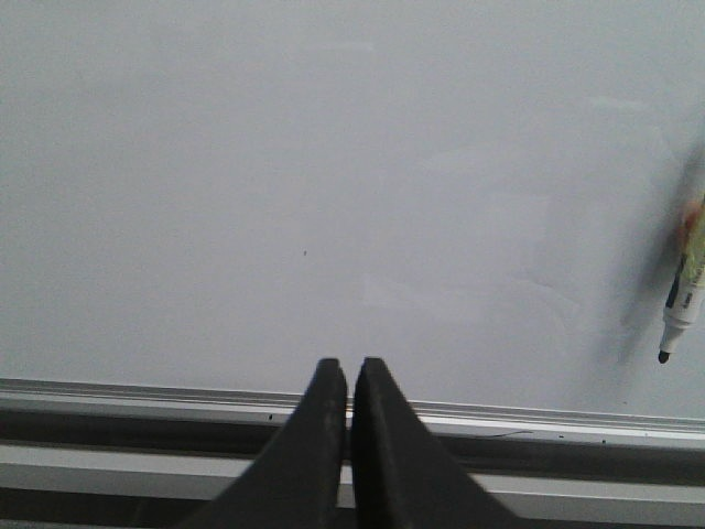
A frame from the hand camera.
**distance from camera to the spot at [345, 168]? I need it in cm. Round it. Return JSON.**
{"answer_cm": 26}

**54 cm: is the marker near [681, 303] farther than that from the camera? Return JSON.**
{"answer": false}

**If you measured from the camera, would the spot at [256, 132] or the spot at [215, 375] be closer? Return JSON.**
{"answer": "spot at [256, 132]"}

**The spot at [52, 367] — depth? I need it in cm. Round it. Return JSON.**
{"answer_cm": 30}

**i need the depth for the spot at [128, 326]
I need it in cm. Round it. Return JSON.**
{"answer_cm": 29}

